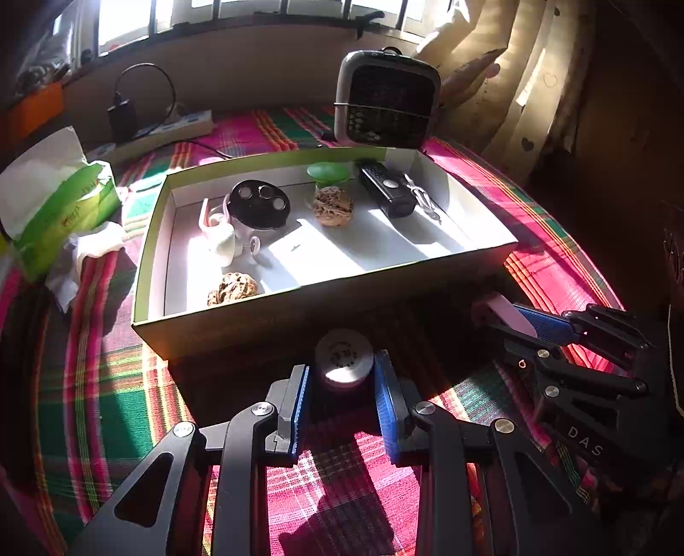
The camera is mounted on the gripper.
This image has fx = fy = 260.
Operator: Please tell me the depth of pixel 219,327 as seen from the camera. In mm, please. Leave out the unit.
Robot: 108
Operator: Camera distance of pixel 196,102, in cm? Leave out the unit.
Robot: 37.5
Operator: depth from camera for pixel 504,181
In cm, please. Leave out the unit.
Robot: 33.2
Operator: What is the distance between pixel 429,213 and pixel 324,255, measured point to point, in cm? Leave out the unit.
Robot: 11.5
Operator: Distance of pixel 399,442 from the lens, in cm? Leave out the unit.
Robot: 6.8
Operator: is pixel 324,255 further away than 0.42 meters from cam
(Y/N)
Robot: N
